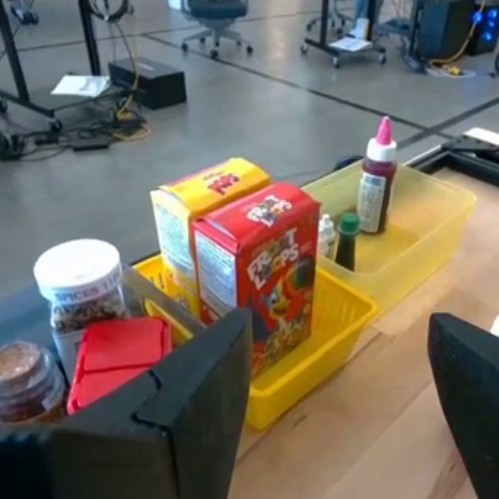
Suppose a coordinate system puts the spice jar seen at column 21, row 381 at a lower x than the small red-bodied bottle seen at column 377, row 177. Toward which image side, left or right, does x increase?
Right.
Which way would a fan aimed from the small red-bodied bottle seen at column 377, row 177 at the spice jar push the air, right or left as seen by the camera?
Left.
If the rule is 'grab the small red-bodied bottle seen at column 377, row 177 unless it is closer to the camera than the spice jar', should the small red-bodied bottle seen at column 377, row 177 be grabbed?
Yes.
